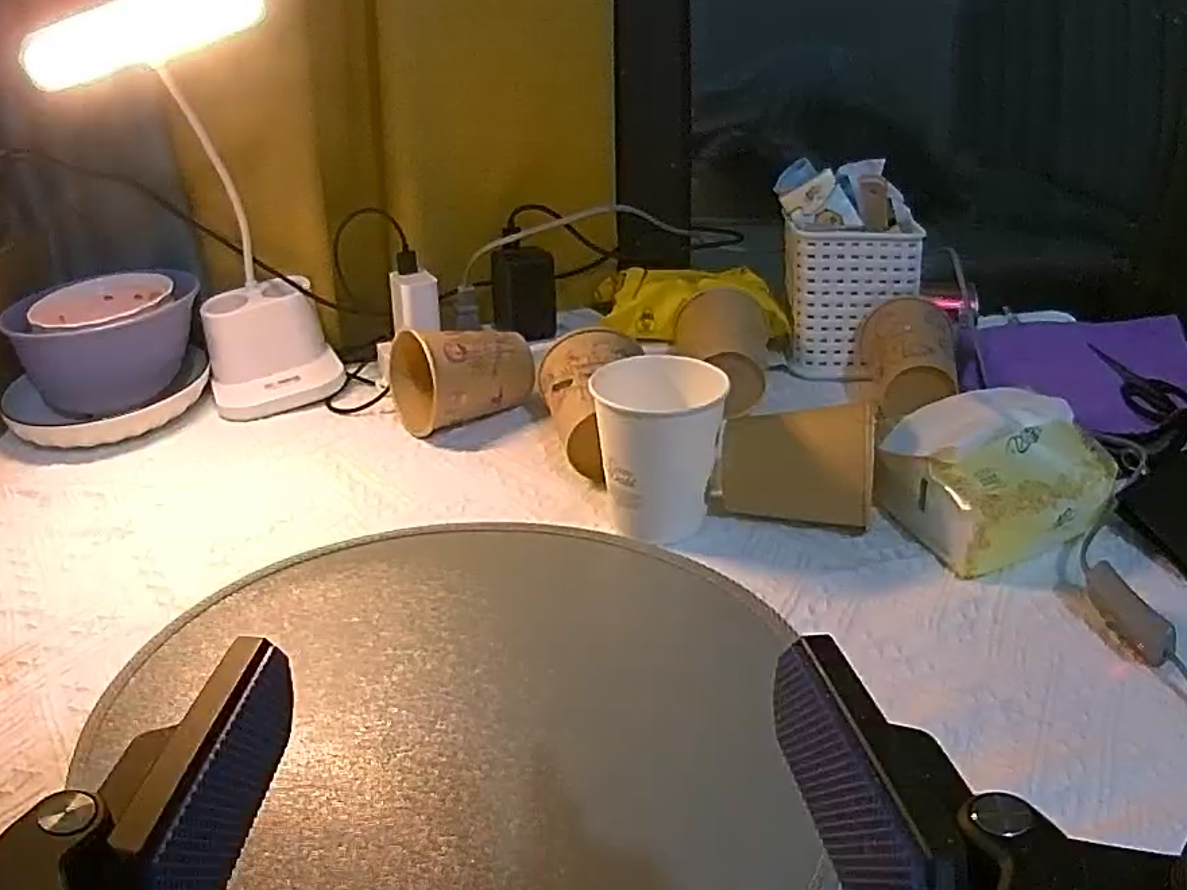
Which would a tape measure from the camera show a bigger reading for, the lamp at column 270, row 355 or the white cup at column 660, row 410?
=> the lamp
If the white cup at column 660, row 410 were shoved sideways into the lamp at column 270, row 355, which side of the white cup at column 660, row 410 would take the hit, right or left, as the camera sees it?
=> left
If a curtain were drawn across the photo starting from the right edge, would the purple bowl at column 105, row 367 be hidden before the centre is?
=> no
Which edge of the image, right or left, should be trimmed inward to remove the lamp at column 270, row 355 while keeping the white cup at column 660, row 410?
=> left
